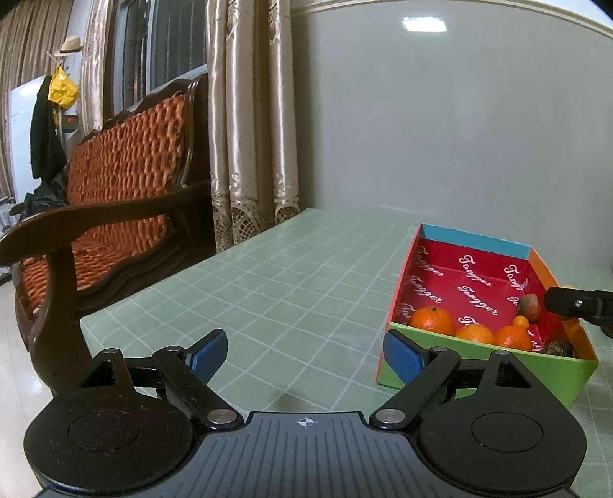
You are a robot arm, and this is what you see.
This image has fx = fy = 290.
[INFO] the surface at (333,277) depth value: 352 millimeters
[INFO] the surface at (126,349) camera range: 219 millimeters
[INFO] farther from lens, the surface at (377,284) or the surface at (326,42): the surface at (326,42)
